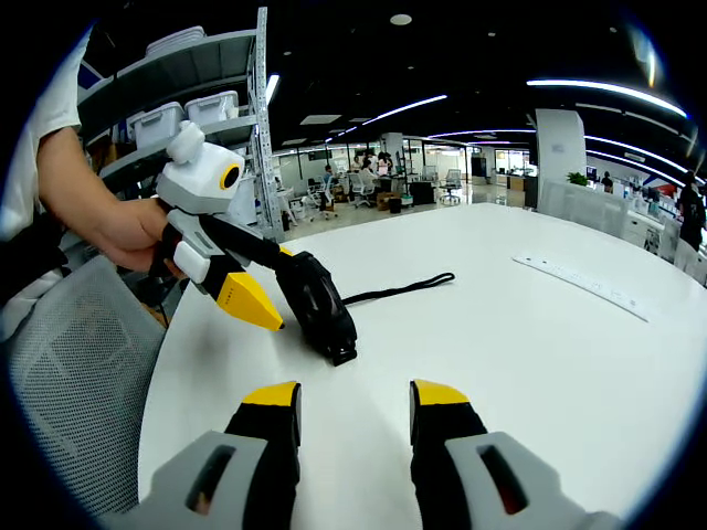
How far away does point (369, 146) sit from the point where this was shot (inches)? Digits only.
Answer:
212.8
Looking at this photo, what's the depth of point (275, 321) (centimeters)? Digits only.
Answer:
14.8
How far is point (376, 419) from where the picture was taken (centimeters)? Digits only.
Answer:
14.7
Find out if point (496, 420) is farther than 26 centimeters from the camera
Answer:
No
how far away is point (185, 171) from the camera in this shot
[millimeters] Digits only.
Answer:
150
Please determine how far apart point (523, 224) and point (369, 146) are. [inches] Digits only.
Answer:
226.2
